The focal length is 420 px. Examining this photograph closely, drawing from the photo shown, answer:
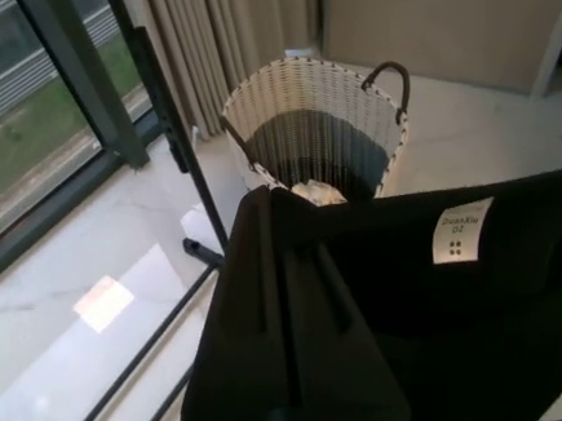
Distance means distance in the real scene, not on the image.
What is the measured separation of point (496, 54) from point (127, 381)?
5.032 ft

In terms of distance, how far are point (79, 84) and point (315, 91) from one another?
0.758 meters

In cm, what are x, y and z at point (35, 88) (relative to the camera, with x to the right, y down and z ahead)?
(-75.9, -38.0, 122.4)

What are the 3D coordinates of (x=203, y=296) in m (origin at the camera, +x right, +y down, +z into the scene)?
(-0.215, 0.237, 1.141)

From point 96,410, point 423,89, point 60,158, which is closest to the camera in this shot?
point 96,410

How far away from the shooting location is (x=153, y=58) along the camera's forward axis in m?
0.664

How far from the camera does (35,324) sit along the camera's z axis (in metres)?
1.125

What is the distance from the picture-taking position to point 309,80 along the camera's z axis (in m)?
1.086

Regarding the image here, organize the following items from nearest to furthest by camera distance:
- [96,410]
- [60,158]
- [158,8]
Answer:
[96,410] → [158,8] → [60,158]

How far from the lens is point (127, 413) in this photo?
95.6 centimetres

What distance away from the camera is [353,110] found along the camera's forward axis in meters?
1.039

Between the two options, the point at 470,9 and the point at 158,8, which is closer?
the point at 158,8

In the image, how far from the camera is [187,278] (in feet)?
3.881

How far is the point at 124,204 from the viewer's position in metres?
1.393

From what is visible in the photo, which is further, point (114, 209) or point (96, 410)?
point (114, 209)

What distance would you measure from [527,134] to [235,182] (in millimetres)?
939

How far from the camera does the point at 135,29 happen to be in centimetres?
62.4

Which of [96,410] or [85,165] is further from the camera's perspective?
[85,165]

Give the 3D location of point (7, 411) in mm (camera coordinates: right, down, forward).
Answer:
(-688, 508, 975)

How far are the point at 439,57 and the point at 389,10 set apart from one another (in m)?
0.249

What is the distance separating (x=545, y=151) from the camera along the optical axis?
4.499 feet

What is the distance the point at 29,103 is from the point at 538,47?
5.264ft

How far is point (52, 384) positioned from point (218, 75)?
3.576 ft
